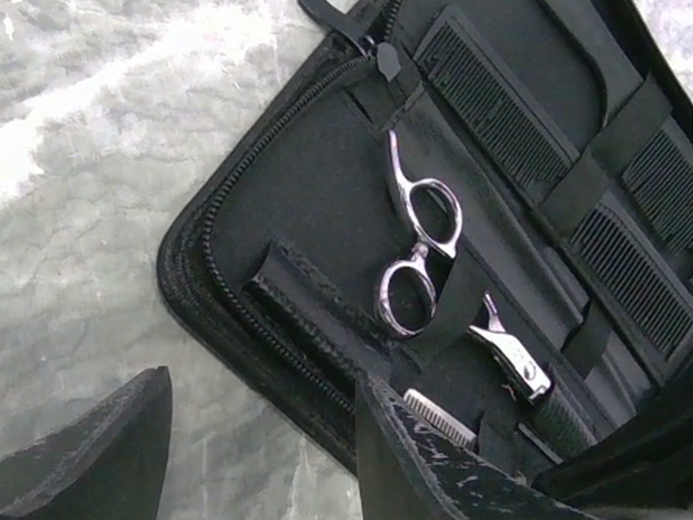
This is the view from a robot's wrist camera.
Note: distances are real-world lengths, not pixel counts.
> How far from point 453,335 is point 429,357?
12 millimeters
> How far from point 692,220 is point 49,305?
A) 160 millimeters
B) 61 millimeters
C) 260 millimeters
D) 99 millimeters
C
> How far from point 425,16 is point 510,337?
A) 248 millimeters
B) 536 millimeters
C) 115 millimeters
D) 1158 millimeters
C
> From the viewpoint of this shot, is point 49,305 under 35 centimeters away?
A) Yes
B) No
A
